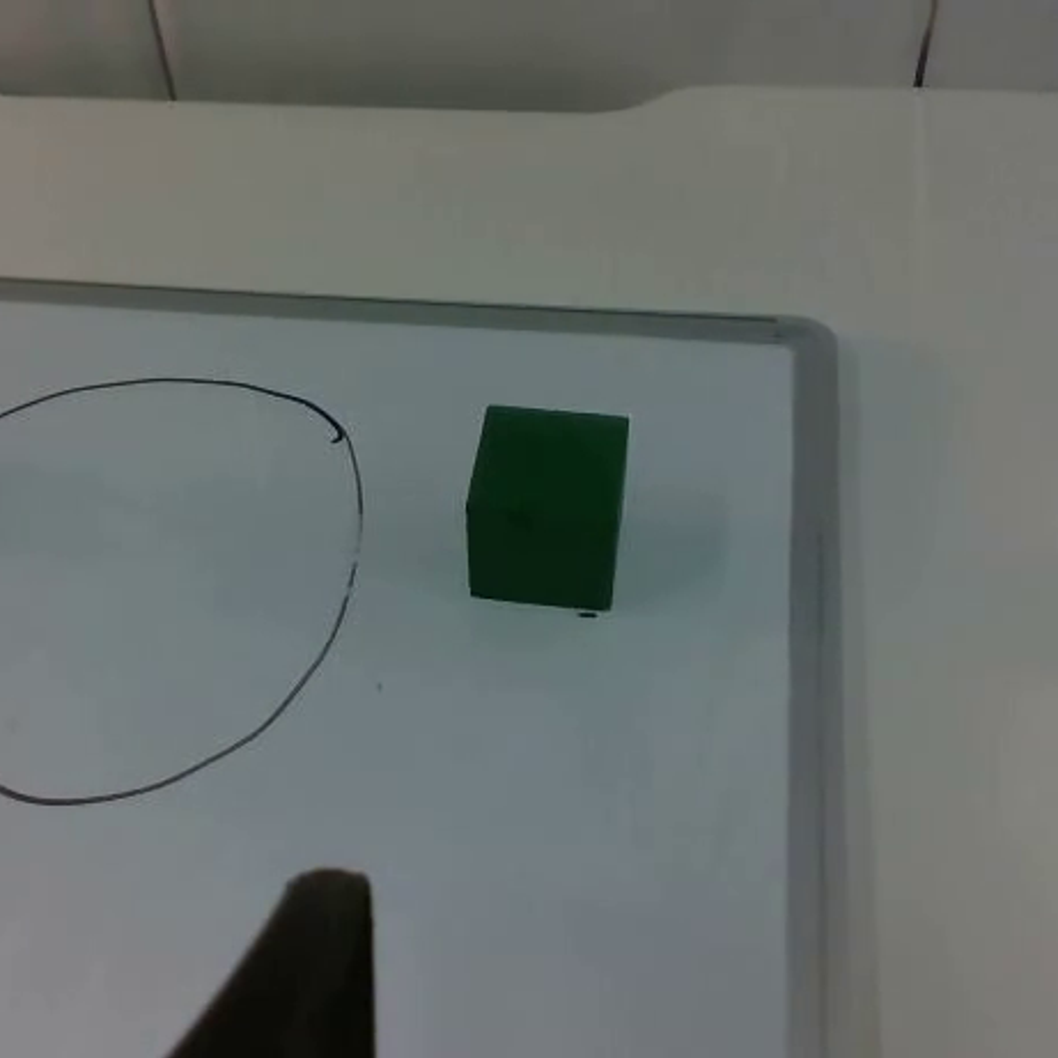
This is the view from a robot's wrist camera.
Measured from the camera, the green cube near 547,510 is 45.1 cm away.
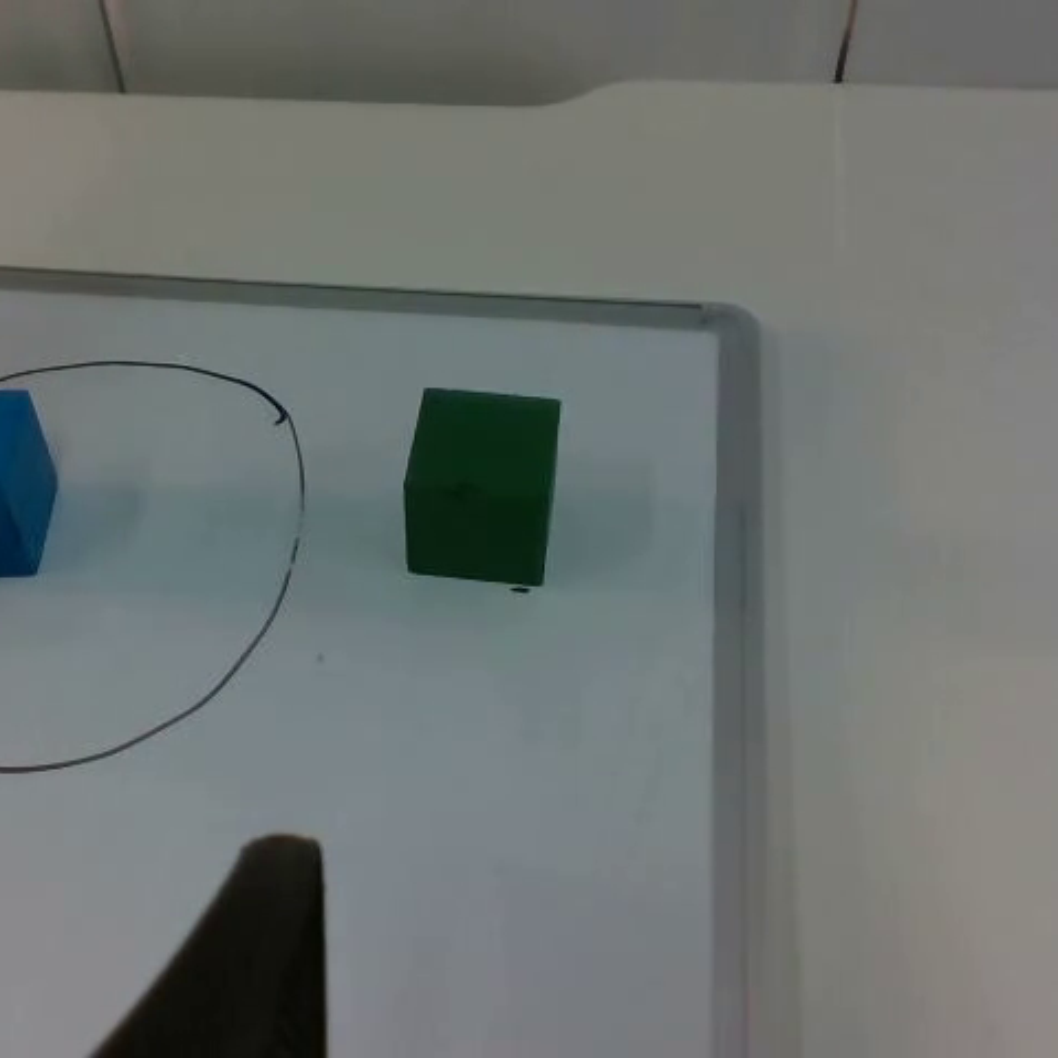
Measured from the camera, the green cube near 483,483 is 45.1 cm away.
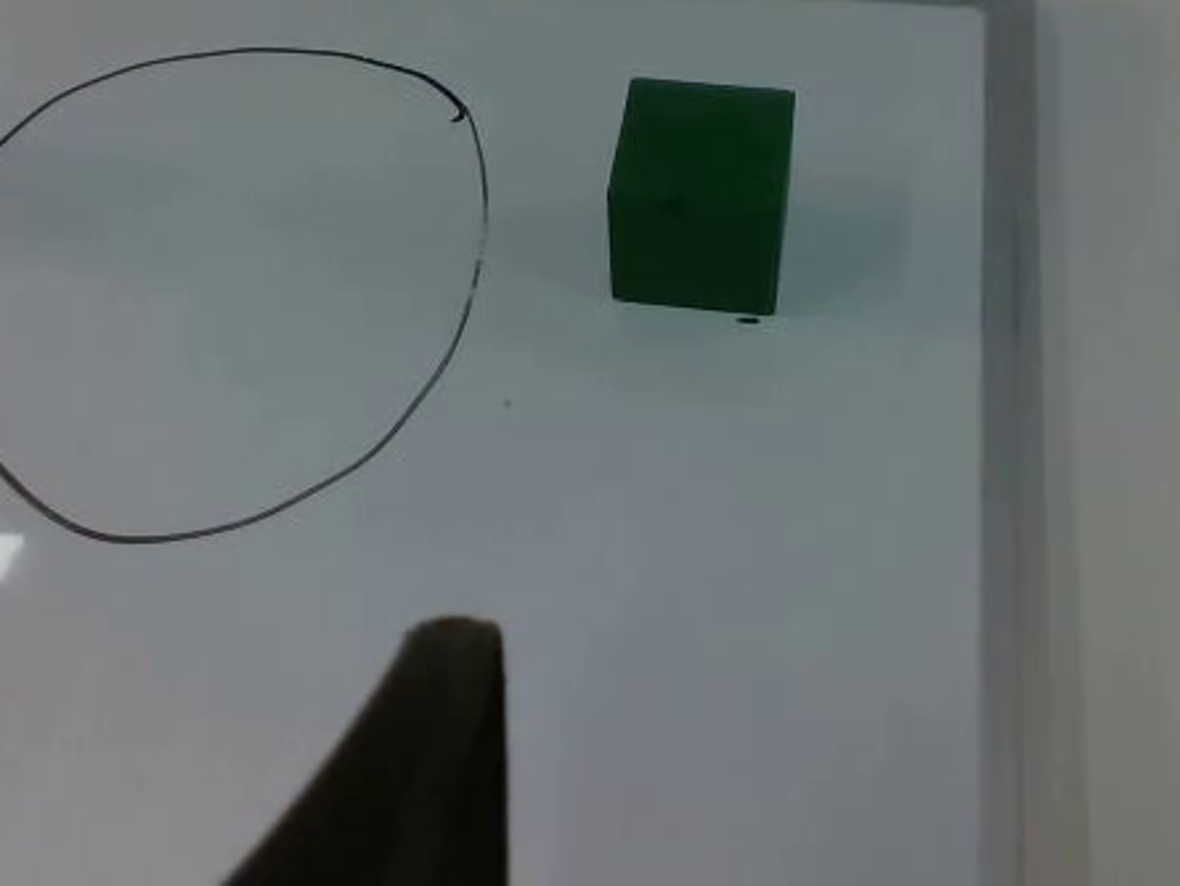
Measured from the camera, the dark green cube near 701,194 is 45.1 cm away.
